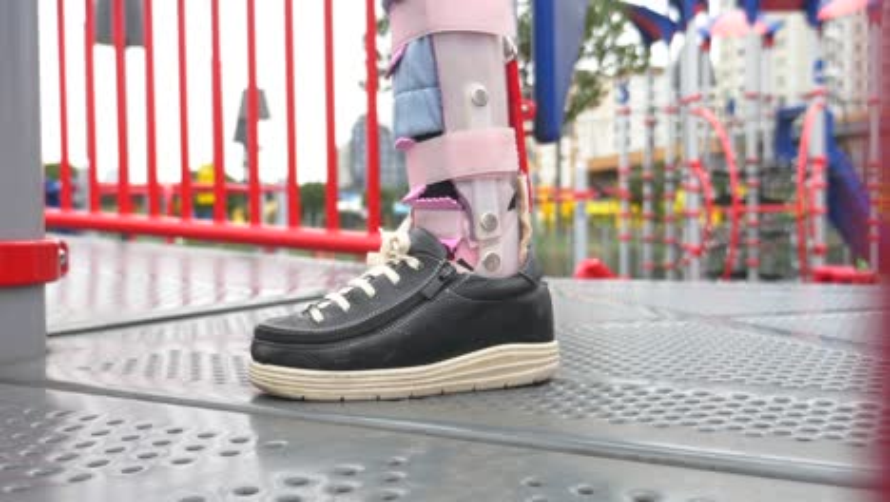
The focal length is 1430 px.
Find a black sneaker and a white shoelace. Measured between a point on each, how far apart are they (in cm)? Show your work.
Black sneaker: pixel (409, 331), depth ≈ 94.9 cm
White shoelace: pixel (377, 269), depth ≈ 97.9 cm
Difference in the image plane ≈ 4.7 cm
Depth difference = 97.9 - 94.9 = 3.0 cm
Straight-line distance = √(difference in the image plane² + depth difference²) = √(4.7² + 3.0²) = 5.6 cm
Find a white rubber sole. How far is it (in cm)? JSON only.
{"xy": [417, 379], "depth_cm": 95.0}
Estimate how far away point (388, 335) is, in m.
0.945
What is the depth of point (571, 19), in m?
1.298
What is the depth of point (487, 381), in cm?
97.9
